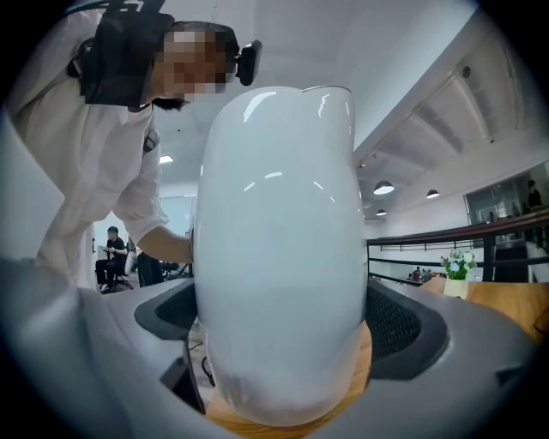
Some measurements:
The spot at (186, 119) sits 7 ft from the camera.
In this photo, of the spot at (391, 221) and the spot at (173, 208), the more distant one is the spot at (391, 221).
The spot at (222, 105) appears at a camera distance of 7 ft.
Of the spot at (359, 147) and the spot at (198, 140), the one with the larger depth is the spot at (198, 140).
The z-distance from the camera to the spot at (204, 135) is 9 ft.
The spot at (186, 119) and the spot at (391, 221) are 27 ft apart.
